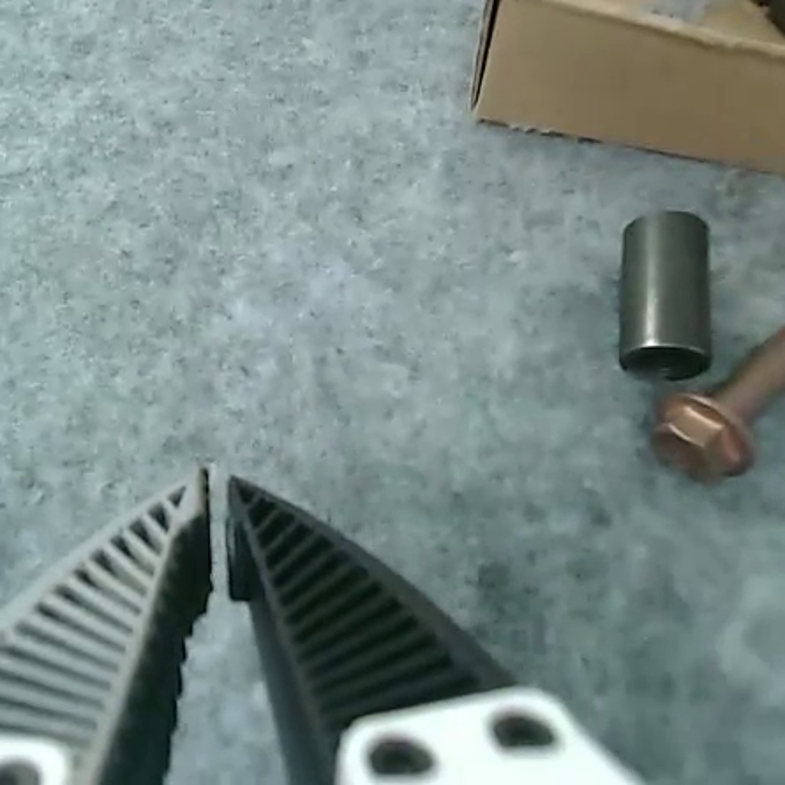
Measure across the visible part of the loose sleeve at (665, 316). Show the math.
Real size ≈ 3.7 cm
Edge pixels: (665, 210), (665, 380)
Size in pixels = 380 - 210 = 170 px
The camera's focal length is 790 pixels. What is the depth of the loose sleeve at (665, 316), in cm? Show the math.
Depth = focal length × real size / size in pixels = 790 × 3.7 / 170 = 17.2 cm
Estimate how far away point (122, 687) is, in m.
0.084
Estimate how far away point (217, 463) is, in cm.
18.0
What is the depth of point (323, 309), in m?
0.193
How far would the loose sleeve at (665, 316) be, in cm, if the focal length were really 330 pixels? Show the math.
Depth = focal length × real size / size in pixels = 330 × 3.7 / 170 = 7.2 cm
